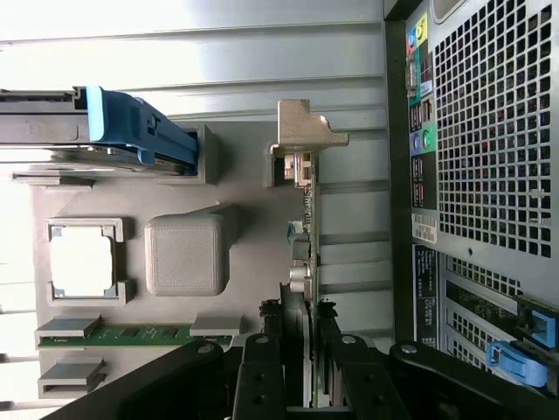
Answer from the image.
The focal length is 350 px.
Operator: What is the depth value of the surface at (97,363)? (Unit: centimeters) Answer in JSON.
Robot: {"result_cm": 26.5}
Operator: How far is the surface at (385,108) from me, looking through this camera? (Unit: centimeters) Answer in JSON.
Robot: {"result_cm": 25.0}
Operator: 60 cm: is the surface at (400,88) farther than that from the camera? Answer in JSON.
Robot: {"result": false}
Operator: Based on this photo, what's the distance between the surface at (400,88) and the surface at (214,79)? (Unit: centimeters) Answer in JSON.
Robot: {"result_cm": 13.7}
